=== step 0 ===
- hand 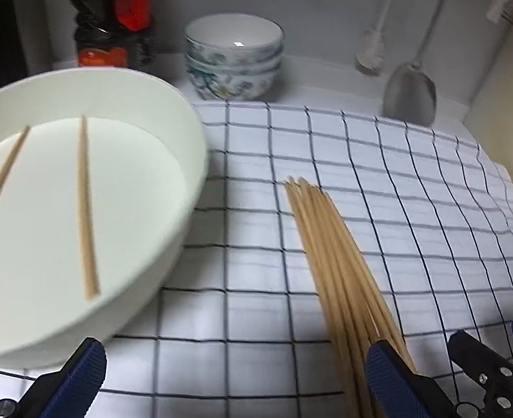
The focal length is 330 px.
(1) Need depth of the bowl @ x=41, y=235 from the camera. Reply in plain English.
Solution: The distance from the camera to the bowl @ x=41, y=235 is 20.6 centimeters.
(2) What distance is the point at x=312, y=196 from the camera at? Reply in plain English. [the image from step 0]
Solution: The point at x=312, y=196 is at a depth of 30.5 centimeters.
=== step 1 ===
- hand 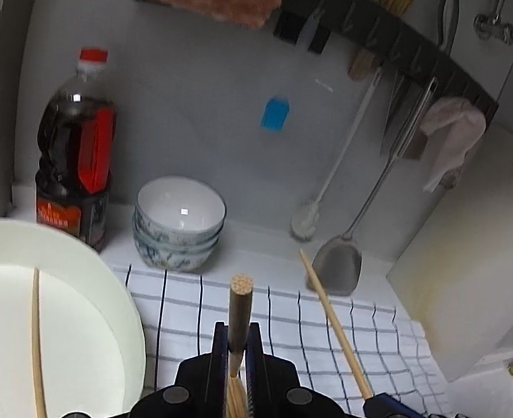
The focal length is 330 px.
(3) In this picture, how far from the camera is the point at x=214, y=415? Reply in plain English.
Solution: Relative to the camera, the point at x=214, y=415 sits at a depth of 6.8 centimeters.
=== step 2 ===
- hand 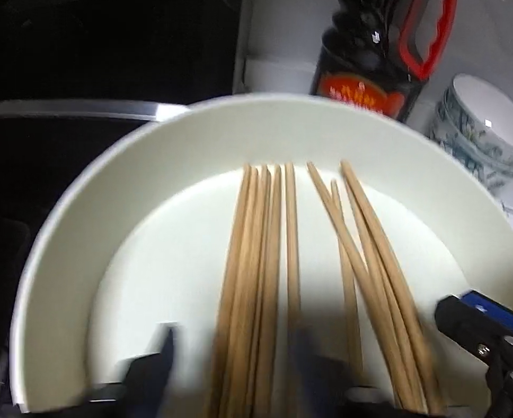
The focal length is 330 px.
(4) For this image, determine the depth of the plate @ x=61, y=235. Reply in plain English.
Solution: Along the camera's viewing axis, the plate @ x=61, y=235 is 12.9 centimeters out.
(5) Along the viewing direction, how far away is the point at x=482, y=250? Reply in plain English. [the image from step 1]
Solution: Looking through the camera, the point at x=482, y=250 is about 45.0 centimeters away.
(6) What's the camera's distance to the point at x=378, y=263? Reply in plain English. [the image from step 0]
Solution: The estimated depth of the point at x=378, y=263 from the camera is 27.0 centimeters.
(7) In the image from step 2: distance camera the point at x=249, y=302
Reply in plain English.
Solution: The z-distance from the camera to the point at x=249, y=302 is 17.0 centimeters.
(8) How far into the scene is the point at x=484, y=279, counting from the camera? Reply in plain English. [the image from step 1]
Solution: Relative to the camera, the point at x=484, y=279 sits at a depth of 43.3 centimeters.
